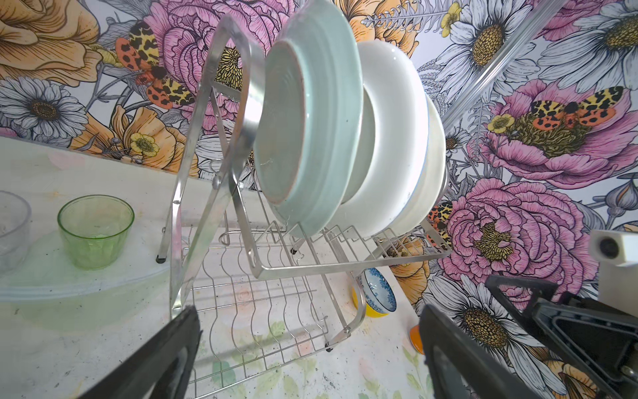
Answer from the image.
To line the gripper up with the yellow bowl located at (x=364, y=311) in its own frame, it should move 0.103 m to the right and 0.288 m down.
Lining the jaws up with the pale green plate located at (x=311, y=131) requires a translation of 0.002 m to the right and 0.053 m up.
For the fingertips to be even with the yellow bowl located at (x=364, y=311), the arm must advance 0.219 m.
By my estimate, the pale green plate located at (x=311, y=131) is 0.155 m from the camera.
